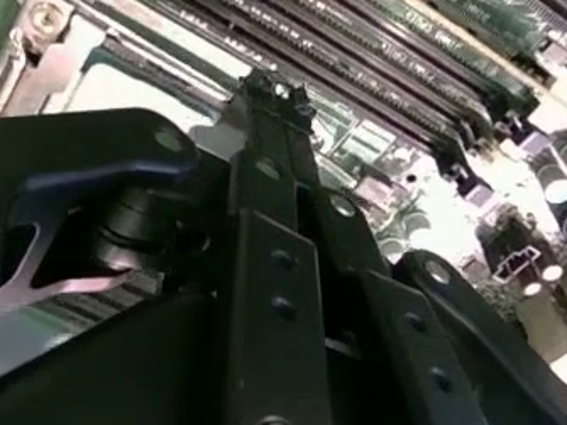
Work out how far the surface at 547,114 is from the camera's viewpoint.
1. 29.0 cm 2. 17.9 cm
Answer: 2.
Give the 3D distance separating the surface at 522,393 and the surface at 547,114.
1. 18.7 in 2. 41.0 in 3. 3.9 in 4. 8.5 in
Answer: 3.
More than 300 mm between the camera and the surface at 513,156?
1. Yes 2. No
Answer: 2.
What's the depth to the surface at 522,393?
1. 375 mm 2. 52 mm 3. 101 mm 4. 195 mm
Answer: 3.
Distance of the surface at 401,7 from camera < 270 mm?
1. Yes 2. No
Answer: 1.
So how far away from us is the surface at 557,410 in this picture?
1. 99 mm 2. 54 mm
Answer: 1.
